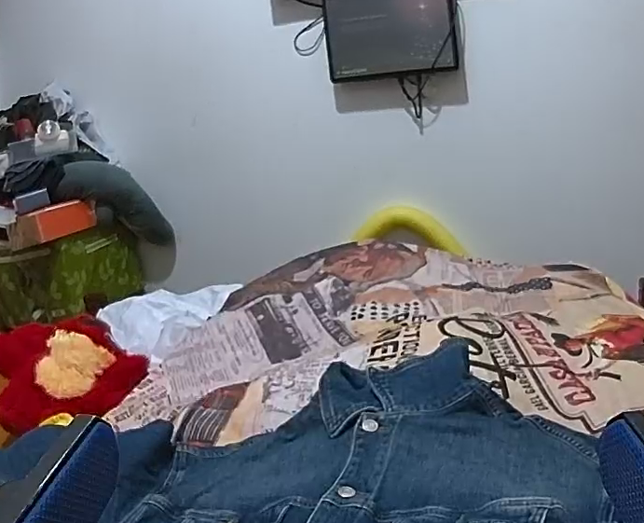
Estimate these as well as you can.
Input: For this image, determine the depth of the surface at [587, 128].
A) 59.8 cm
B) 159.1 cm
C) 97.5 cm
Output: B
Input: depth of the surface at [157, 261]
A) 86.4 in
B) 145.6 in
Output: A
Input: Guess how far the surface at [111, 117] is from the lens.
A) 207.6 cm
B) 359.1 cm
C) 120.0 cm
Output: A
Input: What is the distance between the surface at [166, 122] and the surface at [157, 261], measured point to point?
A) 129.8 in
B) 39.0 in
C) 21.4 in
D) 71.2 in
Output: C
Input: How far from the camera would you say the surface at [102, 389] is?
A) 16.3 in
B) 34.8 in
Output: B
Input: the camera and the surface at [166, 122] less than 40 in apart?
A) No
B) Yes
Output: A
